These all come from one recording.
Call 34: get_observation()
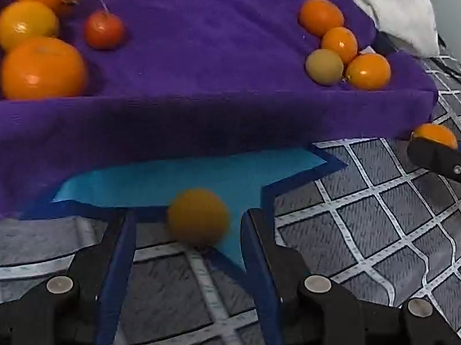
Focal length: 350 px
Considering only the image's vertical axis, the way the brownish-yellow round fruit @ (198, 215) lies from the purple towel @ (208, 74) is down.
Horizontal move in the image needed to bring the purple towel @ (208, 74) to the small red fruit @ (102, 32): left.
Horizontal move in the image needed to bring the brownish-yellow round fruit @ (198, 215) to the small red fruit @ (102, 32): left.
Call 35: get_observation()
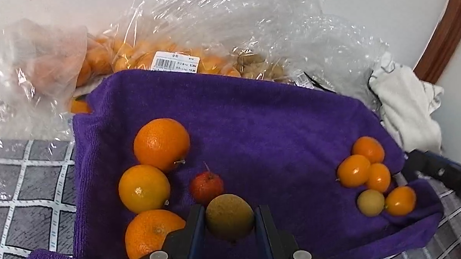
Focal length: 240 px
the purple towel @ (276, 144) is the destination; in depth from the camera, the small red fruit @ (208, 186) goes farther
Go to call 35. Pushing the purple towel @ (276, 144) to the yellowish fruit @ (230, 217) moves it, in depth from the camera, closer
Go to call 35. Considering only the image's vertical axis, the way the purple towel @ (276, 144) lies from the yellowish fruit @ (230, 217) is up.
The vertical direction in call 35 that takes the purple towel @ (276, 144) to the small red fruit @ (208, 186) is down.
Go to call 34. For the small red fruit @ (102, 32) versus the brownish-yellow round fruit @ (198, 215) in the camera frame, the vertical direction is up.
